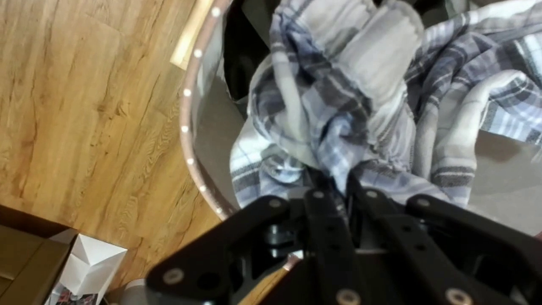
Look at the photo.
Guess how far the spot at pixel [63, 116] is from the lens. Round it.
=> about 47 in
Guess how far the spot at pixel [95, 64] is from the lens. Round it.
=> about 44 in
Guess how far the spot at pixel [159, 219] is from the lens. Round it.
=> about 59 in
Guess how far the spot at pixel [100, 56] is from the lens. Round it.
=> about 43 in
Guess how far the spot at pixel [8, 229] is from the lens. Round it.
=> about 55 in
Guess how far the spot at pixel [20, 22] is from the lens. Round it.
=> about 40 in
